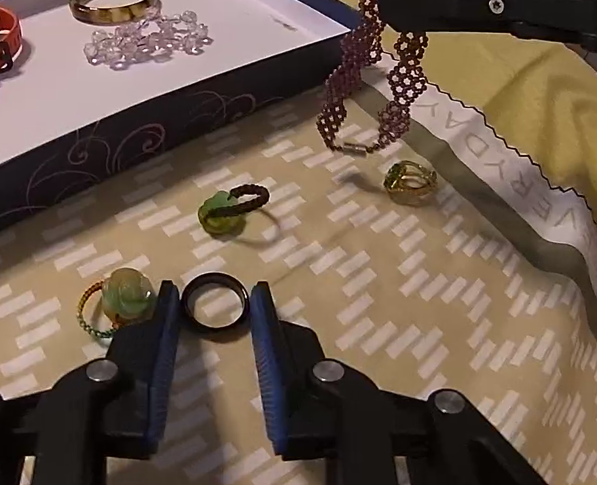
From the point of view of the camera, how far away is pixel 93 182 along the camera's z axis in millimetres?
142

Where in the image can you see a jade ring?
(120,296)

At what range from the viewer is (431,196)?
186 millimetres

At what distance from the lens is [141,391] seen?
2.96 inches

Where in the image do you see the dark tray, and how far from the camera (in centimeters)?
(78,158), 12.6 centimeters

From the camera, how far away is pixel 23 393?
9.7 centimetres

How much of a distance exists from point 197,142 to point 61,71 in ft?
0.30

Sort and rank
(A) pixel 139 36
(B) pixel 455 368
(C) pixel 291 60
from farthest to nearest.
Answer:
1. (A) pixel 139 36
2. (C) pixel 291 60
3. (B) pixel 455 368

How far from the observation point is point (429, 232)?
172mm

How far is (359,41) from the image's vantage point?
0.427ft

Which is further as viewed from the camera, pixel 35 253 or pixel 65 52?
pixel 65 52

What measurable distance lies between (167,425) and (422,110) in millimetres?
207

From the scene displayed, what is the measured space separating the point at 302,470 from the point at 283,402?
0.153 ft

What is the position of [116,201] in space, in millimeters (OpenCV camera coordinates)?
(-69, -15, 143)

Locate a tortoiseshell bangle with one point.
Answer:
[114,1]

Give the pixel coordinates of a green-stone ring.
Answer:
[228,211]

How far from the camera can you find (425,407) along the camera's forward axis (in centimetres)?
8.2

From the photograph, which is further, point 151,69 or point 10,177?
point 151,69

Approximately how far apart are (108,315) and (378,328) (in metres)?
0.09

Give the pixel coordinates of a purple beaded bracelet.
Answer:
[366,86]

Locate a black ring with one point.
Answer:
(215, 304)

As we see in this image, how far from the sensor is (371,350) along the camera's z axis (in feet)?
0.45

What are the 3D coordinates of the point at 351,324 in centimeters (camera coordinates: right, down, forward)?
(1.9, 2.9, 14.0)
